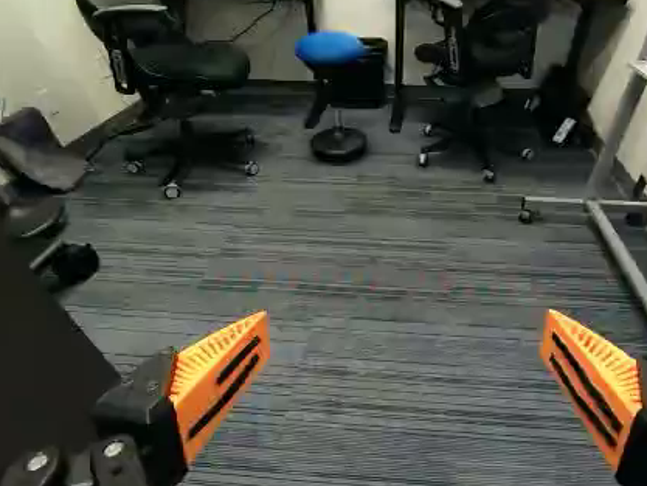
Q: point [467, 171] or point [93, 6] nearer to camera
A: Point [93, 6].
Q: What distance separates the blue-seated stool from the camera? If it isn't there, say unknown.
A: 5.5 ft.
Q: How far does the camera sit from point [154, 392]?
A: 0.4 ft.
